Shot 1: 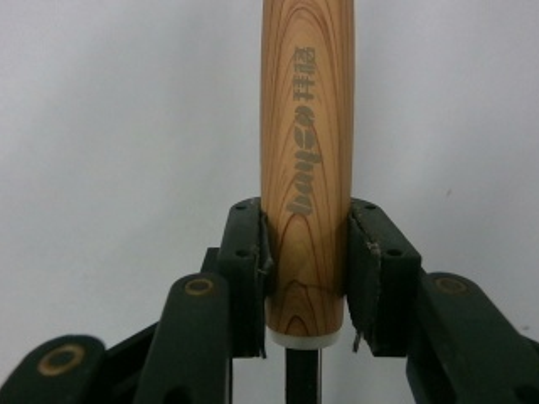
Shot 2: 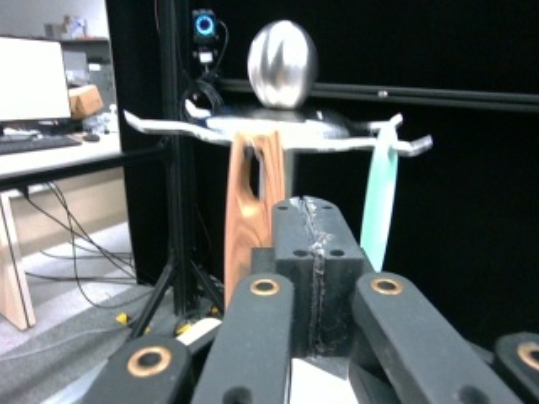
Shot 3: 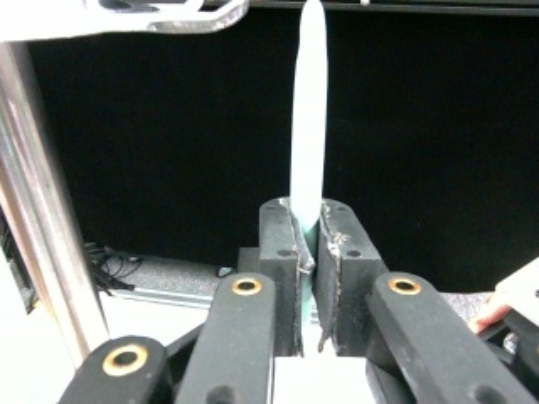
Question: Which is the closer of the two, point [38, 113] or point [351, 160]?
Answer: point [38, 113]

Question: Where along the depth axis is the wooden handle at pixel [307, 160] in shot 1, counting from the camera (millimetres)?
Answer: approx. 89 millimetres

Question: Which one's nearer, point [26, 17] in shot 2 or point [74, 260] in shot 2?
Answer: point [74, 260] in shot 2

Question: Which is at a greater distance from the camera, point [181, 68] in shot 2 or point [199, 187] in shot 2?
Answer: point [199, 187] in shot 2

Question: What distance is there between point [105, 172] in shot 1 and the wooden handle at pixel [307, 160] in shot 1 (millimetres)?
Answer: approx. 94 millimetres

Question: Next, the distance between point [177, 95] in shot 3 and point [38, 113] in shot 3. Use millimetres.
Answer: approx. 978 millimetres

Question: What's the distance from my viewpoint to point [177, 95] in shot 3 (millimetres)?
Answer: approx. 1022 millimetres

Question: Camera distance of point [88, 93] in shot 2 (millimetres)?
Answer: approx. 1825 millimetres

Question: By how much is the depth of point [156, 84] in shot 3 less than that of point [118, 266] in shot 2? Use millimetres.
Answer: 962 millimetres

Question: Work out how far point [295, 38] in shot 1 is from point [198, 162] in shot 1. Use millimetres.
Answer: approx. 69 millimetres

